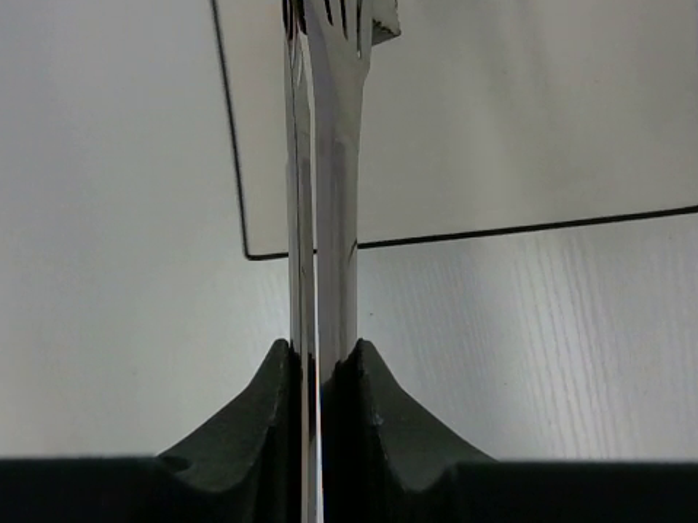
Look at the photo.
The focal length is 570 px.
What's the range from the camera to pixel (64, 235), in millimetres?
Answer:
Around 339 millimetres.
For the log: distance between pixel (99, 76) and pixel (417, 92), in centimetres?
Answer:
Roughly 18.0 centimetres in a straight line.
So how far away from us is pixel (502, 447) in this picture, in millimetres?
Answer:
Approximately 297 millimetres.
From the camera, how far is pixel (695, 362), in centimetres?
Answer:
Approximately 26.9 centimetres.
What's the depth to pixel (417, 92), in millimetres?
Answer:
Roughly 274 millimetres.
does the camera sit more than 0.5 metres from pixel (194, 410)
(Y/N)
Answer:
N
